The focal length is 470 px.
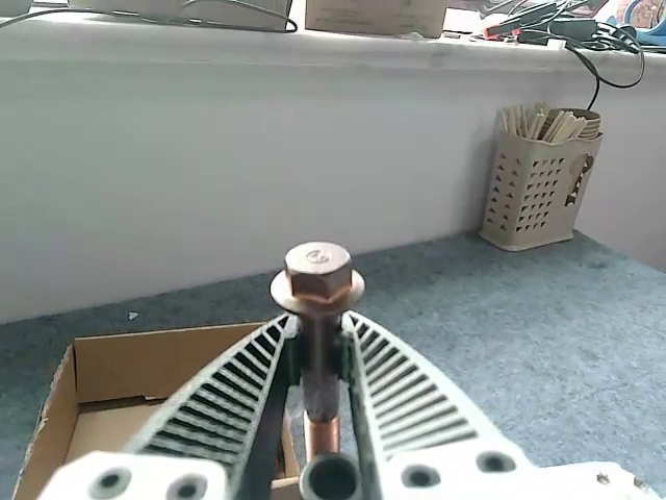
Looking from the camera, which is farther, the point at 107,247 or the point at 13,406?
the point at 107,247

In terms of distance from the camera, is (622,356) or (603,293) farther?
(603,293)

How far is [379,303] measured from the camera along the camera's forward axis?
0.529 metres

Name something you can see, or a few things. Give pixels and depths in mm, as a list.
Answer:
- bolt (317,280): 109 mm

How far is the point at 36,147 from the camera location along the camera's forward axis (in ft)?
1.347

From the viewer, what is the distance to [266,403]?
0.099 meters

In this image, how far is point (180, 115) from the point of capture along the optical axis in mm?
456

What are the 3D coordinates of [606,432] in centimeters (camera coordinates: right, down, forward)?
(22.5, 15.0, 38.5)

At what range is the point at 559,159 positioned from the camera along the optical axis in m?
0.629

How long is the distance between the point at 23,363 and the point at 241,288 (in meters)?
0.218

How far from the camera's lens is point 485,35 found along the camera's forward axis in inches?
25.72

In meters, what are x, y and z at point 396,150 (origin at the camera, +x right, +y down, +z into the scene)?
(0.082, -0.125, 0.595)

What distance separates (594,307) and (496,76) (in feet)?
1.043

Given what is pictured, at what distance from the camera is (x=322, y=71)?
0.505 metres

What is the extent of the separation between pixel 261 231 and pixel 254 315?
0.348ft

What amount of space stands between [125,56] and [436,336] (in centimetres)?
39.1

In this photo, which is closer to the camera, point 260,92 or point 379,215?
point 260,92

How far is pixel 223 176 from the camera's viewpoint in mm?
502
